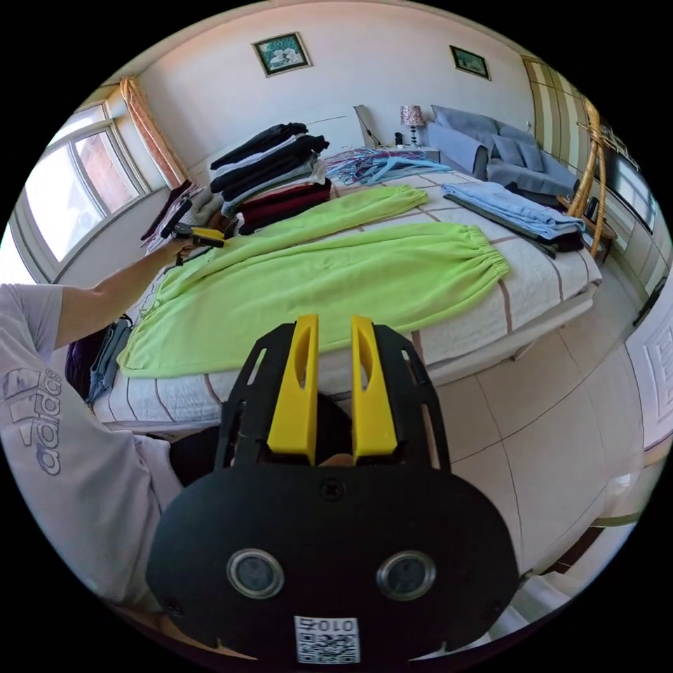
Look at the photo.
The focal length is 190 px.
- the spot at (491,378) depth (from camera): 78.1 centimeters.
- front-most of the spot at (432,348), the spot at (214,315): The spot at (432,348).
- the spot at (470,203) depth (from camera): 42.8 centimeters.
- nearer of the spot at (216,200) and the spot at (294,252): The spot at (294,252).
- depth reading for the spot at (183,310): 44.8 centimeters.
